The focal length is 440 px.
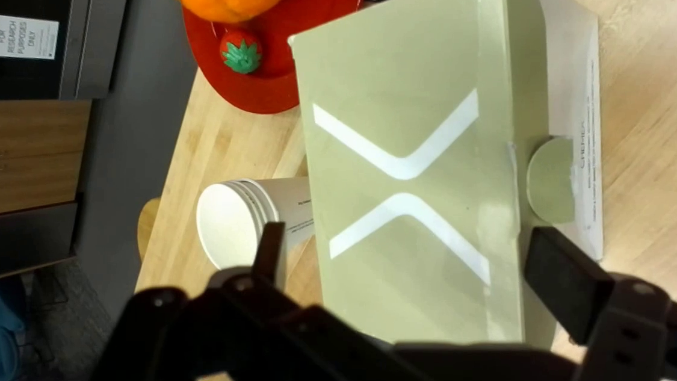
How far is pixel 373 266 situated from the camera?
0.697 ft

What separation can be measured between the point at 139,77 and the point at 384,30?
2.57 metres

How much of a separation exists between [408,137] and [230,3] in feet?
0.85

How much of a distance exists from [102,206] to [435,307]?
326.1 centimetres

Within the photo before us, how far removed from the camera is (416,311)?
20.1cm

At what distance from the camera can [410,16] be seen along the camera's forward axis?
178 mm

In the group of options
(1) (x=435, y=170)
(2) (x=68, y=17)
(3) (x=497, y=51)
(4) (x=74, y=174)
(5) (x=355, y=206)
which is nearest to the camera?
(3) (x=497, y=51)

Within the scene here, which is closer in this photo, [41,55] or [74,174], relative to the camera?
[41,55]

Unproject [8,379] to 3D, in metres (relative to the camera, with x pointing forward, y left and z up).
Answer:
(4.371, 3.330, -1.907)

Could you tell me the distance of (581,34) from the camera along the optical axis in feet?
0.80

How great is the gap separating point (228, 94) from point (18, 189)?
3.01 m

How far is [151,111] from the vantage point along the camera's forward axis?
239.7cm

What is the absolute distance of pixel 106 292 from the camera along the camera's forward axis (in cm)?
320.3

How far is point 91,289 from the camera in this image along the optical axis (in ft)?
11.11

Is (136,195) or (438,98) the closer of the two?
(438,98)

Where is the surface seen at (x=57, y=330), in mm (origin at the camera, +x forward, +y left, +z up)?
(4124, 2665, -1332)

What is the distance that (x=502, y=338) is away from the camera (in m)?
0.17

